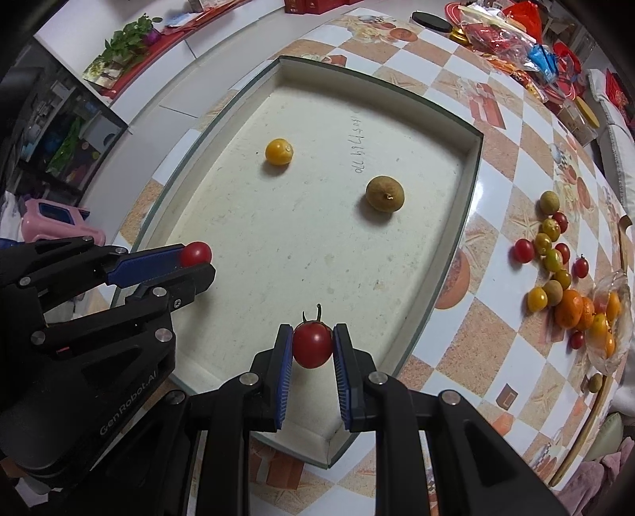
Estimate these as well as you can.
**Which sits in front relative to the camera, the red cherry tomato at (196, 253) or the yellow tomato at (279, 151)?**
red cherry tomato

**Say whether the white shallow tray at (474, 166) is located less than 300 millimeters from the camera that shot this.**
yes

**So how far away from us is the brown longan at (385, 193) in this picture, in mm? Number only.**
156

